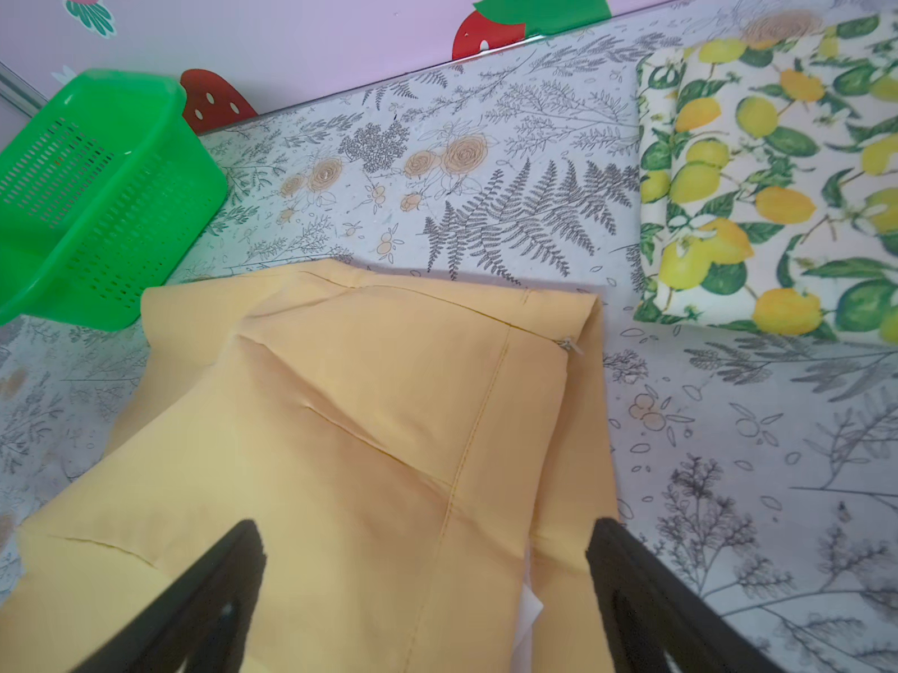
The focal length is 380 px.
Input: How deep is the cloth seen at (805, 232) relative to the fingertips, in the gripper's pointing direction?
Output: 0.111 metres.
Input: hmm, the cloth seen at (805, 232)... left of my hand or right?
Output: Right.
